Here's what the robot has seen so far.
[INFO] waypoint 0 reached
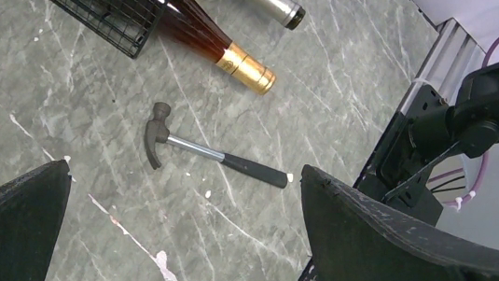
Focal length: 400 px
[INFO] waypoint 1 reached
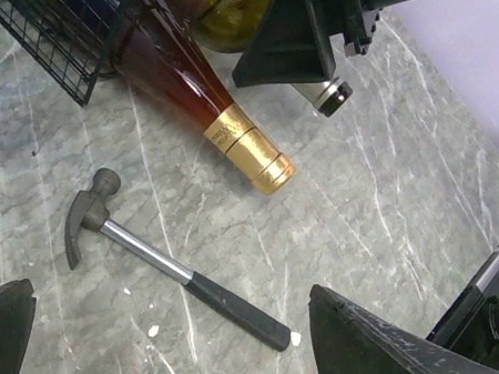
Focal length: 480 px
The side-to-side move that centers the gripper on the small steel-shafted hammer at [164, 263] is 10 mm left.
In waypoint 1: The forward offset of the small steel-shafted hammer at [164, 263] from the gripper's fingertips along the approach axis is 97 mm.
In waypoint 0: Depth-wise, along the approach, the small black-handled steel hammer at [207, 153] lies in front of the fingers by 160 mm.
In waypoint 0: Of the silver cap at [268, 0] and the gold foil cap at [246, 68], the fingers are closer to the gold foil cap.
